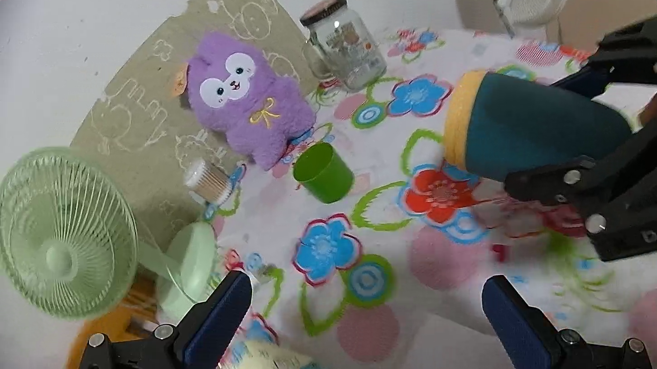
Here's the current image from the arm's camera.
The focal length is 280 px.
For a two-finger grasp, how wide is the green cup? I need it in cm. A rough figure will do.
5
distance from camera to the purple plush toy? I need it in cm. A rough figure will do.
34
